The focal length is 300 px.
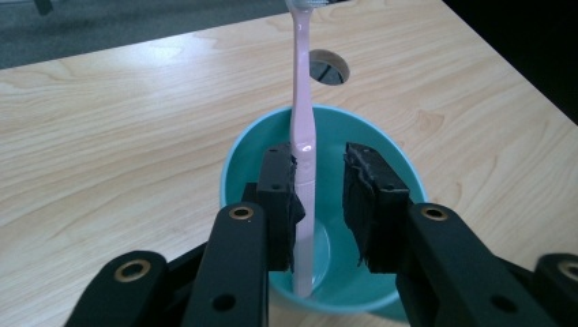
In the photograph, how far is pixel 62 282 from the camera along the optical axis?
0.546 ft

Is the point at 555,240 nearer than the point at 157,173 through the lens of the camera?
No

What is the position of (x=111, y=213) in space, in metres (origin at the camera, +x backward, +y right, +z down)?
(-0.191, -0.115, 0.033)

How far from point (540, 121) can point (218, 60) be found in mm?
372

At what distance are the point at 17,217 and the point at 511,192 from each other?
394 millimetres

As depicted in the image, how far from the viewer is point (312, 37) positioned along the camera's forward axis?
324mm

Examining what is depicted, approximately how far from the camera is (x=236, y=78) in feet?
0.890

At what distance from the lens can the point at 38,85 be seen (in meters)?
0.223

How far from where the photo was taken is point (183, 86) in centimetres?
25.3

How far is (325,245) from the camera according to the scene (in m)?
0.208

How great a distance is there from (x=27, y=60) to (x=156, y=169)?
44.43 inches

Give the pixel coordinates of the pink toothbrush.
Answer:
(303, 102)

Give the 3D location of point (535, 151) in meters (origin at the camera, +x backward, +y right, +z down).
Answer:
(-0.317, 0.268, -0.012)

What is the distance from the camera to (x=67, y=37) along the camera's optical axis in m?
1.046

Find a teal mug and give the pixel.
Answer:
(381, 146)

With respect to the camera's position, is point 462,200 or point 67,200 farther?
point 462,200

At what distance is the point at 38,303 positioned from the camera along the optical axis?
0.525 ft

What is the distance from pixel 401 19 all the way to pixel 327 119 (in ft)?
1.034

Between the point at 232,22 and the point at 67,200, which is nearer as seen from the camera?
the point at 67,200
